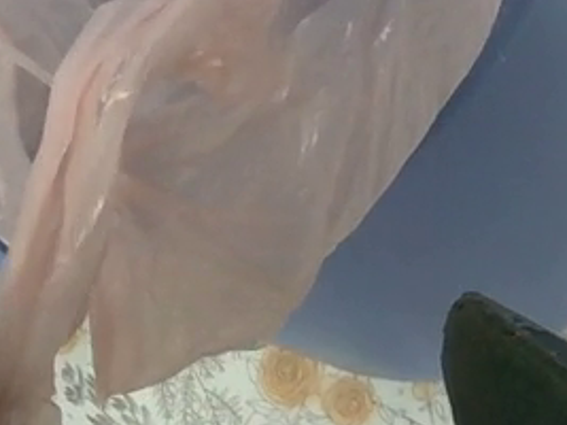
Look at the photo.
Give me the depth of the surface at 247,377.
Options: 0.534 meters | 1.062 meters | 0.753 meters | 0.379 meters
0.534 meters
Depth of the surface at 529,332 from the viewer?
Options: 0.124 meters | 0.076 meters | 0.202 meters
0.124 meters
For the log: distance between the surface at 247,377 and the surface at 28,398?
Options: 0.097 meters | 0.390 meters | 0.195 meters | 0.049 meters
0.390 meters
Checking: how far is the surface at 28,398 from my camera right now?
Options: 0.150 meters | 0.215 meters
0.150 meters
